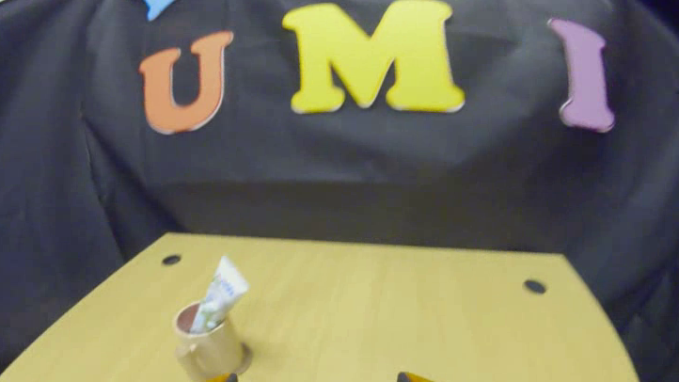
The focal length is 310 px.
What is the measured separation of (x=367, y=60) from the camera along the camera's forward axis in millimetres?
515

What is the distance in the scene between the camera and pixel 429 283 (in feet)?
1.66

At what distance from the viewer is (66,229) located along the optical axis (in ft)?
2.13

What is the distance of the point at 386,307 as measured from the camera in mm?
447

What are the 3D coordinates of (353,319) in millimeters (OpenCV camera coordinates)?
(24, 220, 421)

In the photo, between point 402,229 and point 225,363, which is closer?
point 225,363

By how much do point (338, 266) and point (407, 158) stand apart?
27.5cm

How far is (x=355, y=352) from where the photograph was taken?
35.2cm

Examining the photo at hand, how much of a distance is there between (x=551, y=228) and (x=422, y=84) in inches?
16.38

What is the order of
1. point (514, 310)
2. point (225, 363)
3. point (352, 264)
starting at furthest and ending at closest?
point (352, 264) > point (514, 310) > point (225, 363)

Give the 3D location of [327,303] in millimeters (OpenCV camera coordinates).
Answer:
(-18, 208, 463)

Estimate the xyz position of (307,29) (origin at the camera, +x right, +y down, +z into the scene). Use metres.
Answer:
(-0.051, -0.371, 0.517)

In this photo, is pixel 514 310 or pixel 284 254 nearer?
pixel 514 310

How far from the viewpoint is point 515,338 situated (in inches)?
13.97

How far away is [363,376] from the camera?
308 millimetres

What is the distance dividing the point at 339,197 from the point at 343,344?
1.129 feet

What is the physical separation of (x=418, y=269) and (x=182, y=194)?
602 mm

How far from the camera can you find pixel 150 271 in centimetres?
57.6

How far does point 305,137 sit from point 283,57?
0.654ft

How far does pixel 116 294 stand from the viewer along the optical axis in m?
0.48

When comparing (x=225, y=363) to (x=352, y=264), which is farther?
(x=352, y=264)

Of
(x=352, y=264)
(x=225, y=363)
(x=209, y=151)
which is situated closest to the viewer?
(x=225, y=363)

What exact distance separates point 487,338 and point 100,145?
44.02 inches
